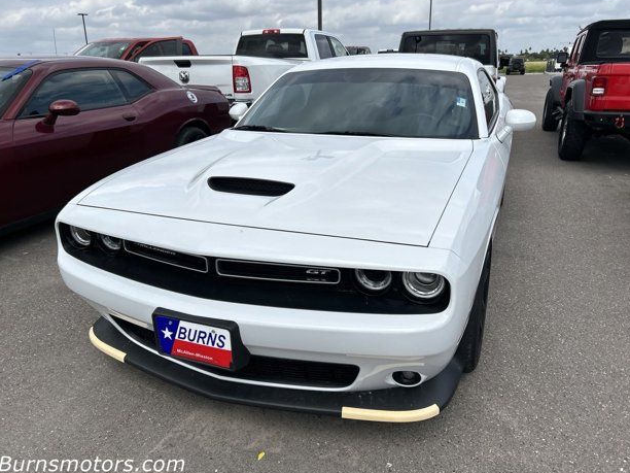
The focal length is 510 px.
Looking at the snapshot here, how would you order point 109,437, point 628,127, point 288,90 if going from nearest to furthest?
1. point 109,437
2. point 288,90
3. point 628,127

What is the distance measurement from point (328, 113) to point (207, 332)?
183 centimetres

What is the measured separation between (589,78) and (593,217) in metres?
2.25

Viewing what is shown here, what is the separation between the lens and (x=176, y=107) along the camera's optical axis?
5.20 meters

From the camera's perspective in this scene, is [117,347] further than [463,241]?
Yes

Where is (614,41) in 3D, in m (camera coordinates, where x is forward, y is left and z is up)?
(7.26, -4.24, 2.76)

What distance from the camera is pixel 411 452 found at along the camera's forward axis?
6.48ft

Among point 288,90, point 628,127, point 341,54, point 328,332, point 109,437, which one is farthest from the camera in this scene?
point 341,54

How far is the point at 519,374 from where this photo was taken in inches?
96.0

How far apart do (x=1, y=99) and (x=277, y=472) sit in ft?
12.1

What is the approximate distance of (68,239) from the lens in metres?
2.35

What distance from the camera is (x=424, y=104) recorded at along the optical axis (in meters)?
3.09

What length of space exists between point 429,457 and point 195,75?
6.47 meters

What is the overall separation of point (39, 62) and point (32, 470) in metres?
3.59

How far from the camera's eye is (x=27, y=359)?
8.61 feet

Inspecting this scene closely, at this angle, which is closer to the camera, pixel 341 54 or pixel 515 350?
pixel 515 350

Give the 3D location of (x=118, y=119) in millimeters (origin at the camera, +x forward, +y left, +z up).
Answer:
(4637, 1789, 1070)

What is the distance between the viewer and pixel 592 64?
6.77m

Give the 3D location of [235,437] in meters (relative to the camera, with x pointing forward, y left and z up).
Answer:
(2.07, 0.33, -0.82)

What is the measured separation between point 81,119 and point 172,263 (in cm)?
296

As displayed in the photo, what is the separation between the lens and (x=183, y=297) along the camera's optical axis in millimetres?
1909

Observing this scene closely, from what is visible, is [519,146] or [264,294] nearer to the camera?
[264,294]

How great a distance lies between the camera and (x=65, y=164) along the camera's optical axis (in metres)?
4.16
